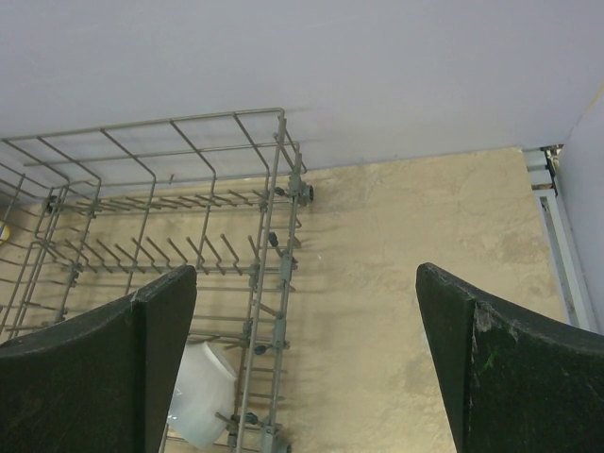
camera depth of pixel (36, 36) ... 0.385 m.
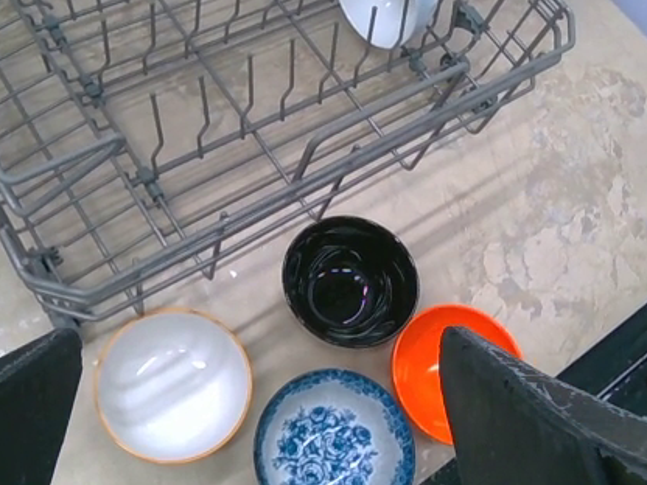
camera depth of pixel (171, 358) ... 0.470 m.
